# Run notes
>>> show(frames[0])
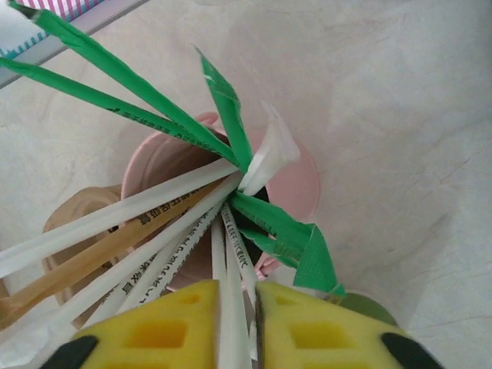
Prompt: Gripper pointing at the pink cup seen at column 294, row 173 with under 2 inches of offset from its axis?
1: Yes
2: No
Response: 2: No

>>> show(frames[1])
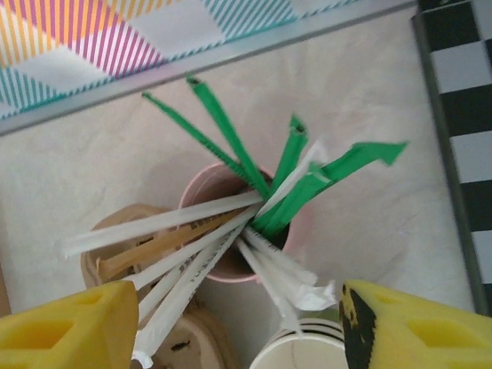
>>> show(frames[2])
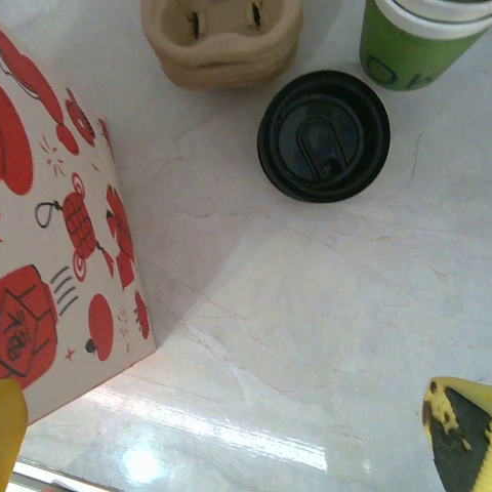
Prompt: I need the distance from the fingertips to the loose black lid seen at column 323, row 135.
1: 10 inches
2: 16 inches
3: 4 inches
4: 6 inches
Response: 1: 10 inches

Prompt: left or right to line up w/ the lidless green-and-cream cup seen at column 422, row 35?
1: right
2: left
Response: 1: right

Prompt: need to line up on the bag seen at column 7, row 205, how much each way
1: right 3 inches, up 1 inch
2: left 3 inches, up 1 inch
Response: 2: left 3 inches, up 1 inch

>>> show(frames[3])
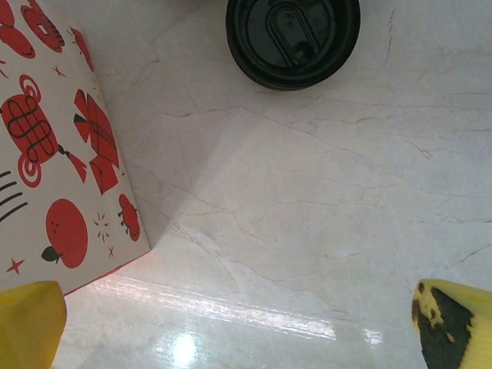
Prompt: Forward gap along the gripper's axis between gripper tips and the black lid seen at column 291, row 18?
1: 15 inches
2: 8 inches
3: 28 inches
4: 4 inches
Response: 2: 8 inches

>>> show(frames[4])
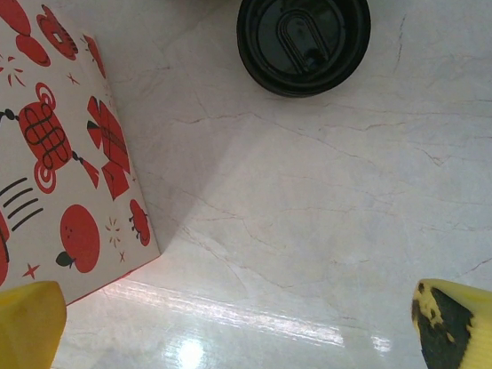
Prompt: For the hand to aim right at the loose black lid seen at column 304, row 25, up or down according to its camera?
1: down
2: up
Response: 2: up

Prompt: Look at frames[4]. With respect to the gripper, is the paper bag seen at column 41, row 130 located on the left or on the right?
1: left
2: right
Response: 1: left

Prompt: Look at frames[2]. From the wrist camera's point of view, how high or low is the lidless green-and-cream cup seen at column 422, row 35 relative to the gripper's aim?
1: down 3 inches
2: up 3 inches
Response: 2: up 3 inches

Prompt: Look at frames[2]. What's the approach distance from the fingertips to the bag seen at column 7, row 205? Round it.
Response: 3 inches

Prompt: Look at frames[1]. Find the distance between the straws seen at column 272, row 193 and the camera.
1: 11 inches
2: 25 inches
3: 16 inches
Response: 1: 11 inches

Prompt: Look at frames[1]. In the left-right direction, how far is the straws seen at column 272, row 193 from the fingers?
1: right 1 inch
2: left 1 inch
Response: 1: right 1 inch

